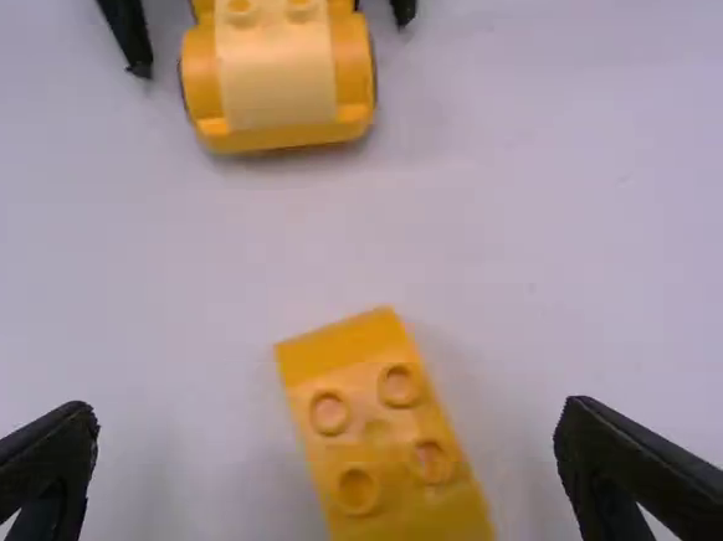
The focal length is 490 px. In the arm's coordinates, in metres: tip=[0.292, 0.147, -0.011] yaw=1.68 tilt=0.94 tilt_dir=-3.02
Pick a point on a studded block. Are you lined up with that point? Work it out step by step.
Studded block: at (381, 443)
Spot straight below the gripper: (331, 433)
Gap right in the picture: about 0.010 m
Gap up in the picture: about -0.002 m
Picture right, in the arm's axes = (cos(yaw), sin(yaw)) = (cos(1.68), sin(1.68)) = (-0.109, 0.994)
Picture up, in the arm's axes = (-sin(yaw), cos(yaw)) = (-0.994, -0.109)
Move = gap right * picture right + gap up * picture up = 0.010 * (-0.109, 0.994) + (-0.002) * (-0.994, -0.109) = (0.001, 0.010) m
Goal = tip + move = (0.292, 0.147) + (0.001, 0.010) = (0.293, 0.157) m
Distance to move = sqrt(0.001^2 + 0.010^2) = 0.010 m
Lined up (within 0.02 m)? 0.010 < 0.02, so yes
